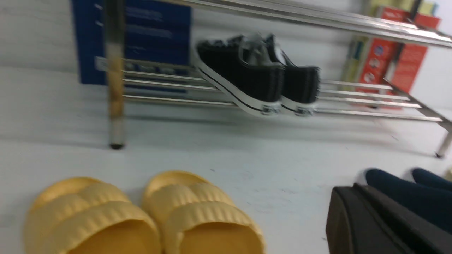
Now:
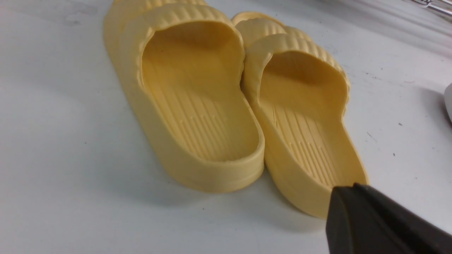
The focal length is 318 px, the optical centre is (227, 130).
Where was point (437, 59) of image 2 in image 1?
[343, 149]
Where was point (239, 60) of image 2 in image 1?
[155, 239]
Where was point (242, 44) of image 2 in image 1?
[154, 227]
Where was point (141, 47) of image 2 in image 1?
out of view
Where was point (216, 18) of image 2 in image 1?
[122, 217]
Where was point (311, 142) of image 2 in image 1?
out of view
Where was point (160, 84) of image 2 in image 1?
out of view
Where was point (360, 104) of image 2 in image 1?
[282, 228]
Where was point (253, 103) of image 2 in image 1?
out of view
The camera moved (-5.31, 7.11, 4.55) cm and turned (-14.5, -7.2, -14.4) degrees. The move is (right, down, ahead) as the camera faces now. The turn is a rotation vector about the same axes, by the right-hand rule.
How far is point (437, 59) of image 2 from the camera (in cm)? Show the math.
In image 1: (343, 149)
Lens distortion: small
With the camera's turn undone = (343, 149) rotated by (14.5, 7.2, 14.4) degrees = (393, 103)
Parallax in x = 393 - 437 = -44 px
Pixels from centre = 393 - 227 = 166 px
Depth = (focal length × move right - pixels from centre × move ahead) / parallax = (318 × (-5.31) - 166 × 4.55) / (-44) = (-1688.58 - 755.3) / (-44) = -2443.88 / (-44) = 55.5 cm
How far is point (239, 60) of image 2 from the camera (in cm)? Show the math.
In image 1: (155, 239)
Lens distortion: small
With the camera's turn undone = (155, 239) rotated by (14.5, 7.2, 14.4) degrees = (185, 139)
Parallax in y = 139 - 60 = 79 px
Pixels from centre = 139 - 130 = 9 px
Depth = (focal length × move down - pixels from centre × move ahead) / parallax = (318 × 7.11 - 9 × 4.55) / 79 = (2260.98 - 40.95) / 79 = 2220.03 / 79 = 28.1 cm
